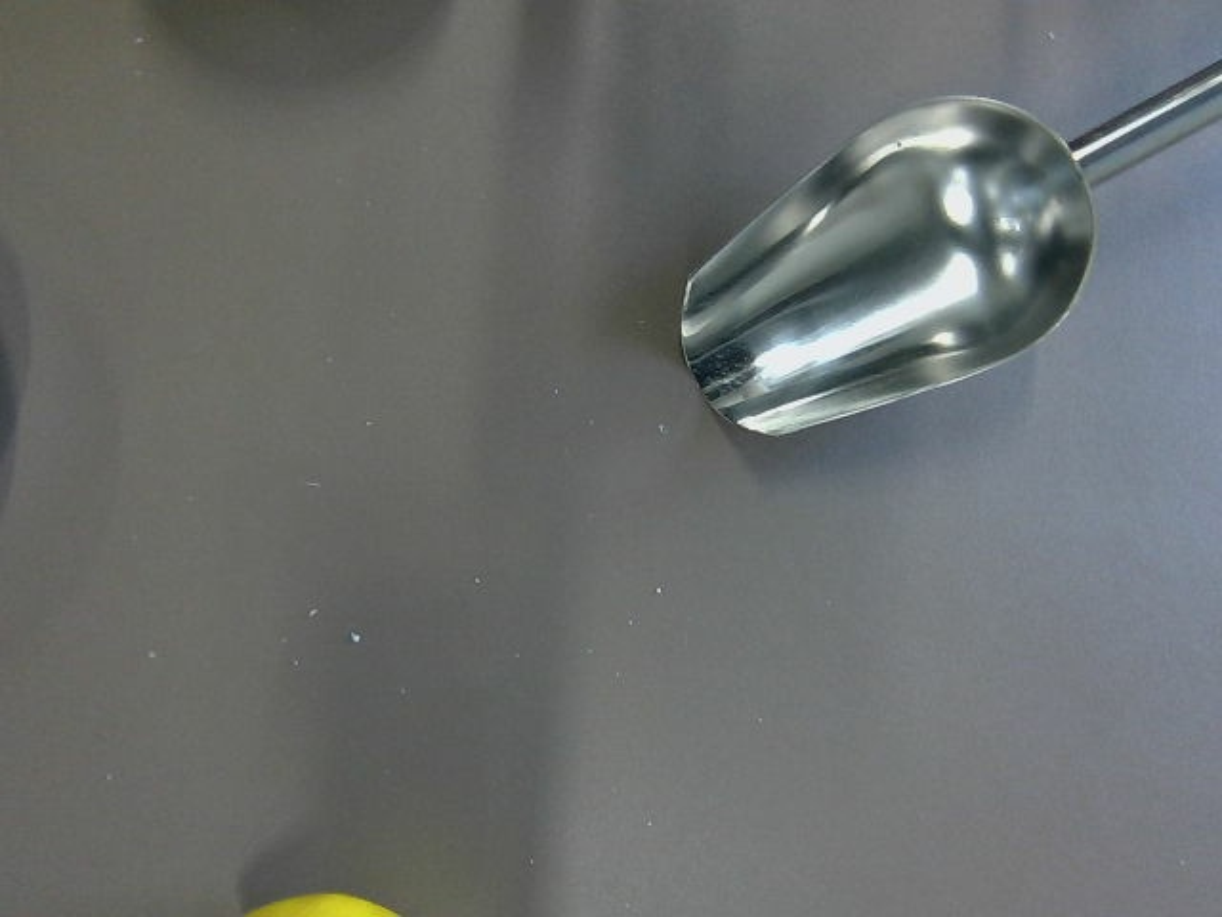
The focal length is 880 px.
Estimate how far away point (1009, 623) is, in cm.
33.4
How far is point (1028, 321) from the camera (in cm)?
31.0
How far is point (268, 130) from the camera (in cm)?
35.9
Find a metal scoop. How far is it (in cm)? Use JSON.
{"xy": [886, 256], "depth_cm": 32.4}
